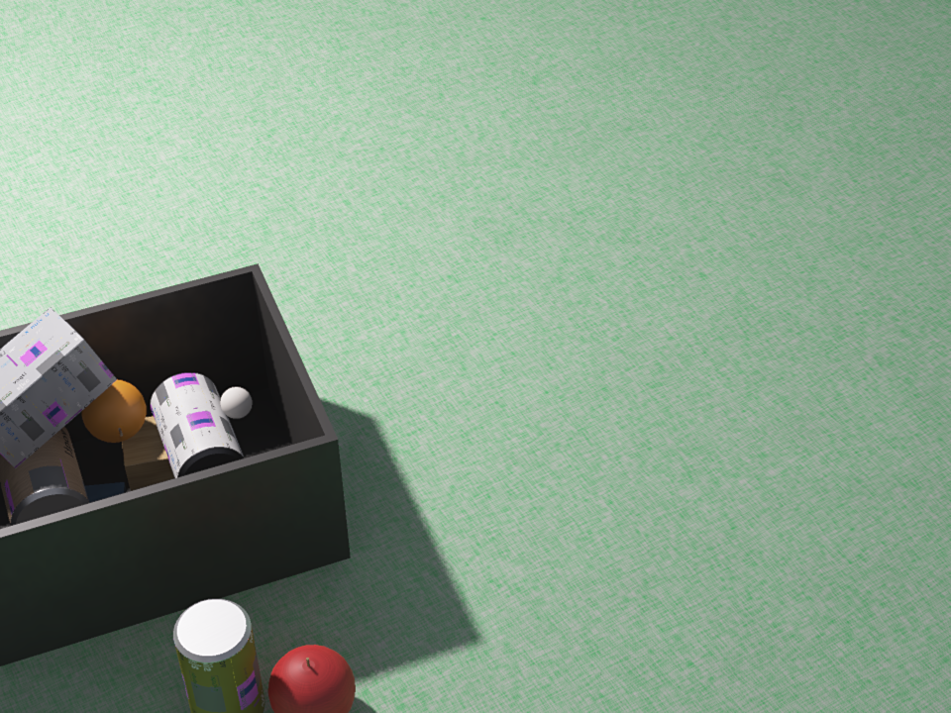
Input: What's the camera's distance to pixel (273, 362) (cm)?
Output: 168 cm
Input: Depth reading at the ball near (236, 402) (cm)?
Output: 157 cm
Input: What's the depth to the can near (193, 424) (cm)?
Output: 155 cm
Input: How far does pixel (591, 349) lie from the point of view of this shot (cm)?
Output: 181 cm
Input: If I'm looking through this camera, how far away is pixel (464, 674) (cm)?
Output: 151 cm
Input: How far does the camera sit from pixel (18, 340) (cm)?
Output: 155 cm
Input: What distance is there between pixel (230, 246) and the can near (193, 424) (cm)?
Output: 44 cm
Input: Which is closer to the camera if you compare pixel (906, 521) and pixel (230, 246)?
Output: pixel (906, 521)
